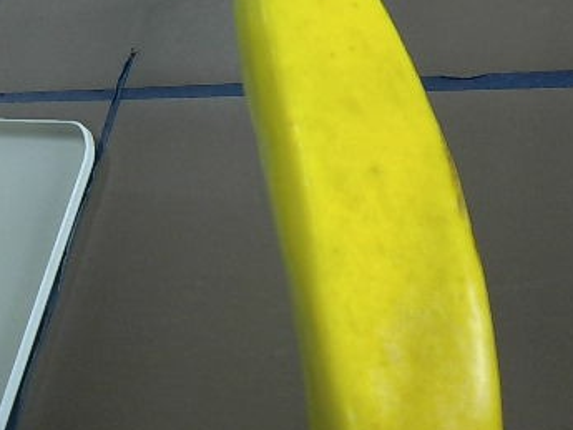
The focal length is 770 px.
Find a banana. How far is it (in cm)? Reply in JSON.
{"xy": [384, 266], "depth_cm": 12.4}
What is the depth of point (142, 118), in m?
0.59
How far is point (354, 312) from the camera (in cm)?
12.0
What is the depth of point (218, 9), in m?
0.59
